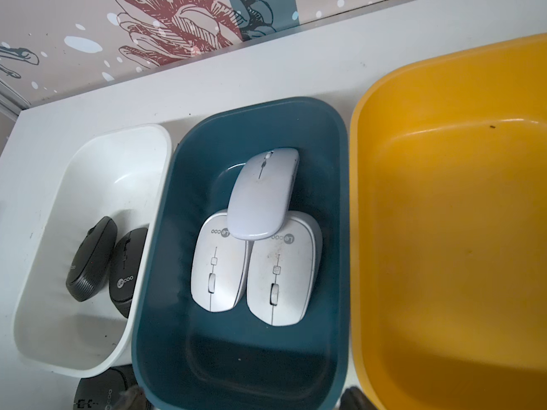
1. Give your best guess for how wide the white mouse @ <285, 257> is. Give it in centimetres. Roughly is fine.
6 cm
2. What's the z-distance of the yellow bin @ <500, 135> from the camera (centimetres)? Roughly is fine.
23 cm
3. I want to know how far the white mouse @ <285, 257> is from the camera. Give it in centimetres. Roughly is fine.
24 cm
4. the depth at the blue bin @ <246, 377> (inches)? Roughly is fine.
10 in
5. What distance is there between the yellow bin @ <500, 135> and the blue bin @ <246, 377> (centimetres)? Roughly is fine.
29 cm
